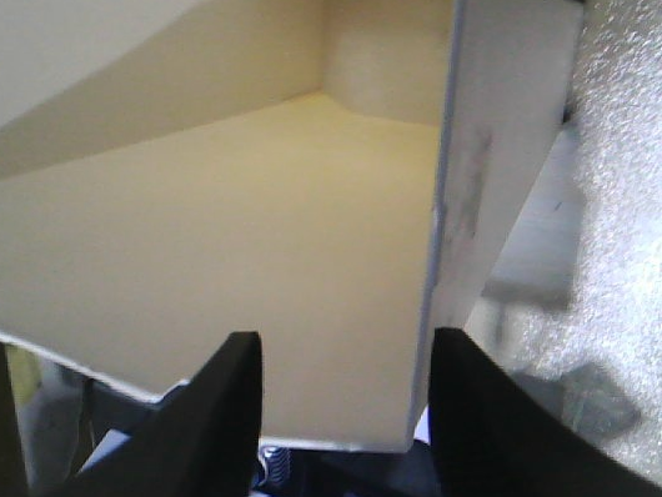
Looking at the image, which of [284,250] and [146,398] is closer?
[146,398]

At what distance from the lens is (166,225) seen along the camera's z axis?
1.126 ft

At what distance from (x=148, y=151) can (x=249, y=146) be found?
0.080 meters

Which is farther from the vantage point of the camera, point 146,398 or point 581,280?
point 581,280

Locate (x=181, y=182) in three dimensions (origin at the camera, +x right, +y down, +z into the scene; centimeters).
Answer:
(-9.5, -4.2, 39.5)

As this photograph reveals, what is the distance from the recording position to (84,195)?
358 mm

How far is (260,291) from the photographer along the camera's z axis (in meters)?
0.287

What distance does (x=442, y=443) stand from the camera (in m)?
0.108

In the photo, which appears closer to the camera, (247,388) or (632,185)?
(247,388)

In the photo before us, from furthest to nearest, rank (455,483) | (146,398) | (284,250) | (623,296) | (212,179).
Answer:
(623,296) → (212,179) → (284,250) → (146,398) → (455,483)

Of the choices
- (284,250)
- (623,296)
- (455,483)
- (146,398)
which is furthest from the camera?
(623,296)

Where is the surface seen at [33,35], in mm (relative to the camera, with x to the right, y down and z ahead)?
(-192, -138, 399)

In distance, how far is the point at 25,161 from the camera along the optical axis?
0.353 meters

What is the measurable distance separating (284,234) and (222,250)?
0.126ft

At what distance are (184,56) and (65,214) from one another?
0.978 ft

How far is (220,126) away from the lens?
486mm

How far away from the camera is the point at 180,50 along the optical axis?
0.607m

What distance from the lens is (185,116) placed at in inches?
17.58

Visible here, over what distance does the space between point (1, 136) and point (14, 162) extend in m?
0.017

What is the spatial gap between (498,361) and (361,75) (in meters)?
0.564

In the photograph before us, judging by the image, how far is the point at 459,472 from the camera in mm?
99

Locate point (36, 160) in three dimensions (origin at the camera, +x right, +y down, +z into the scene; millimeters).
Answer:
(-169, -51, 359)

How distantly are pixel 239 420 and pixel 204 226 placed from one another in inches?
10.10
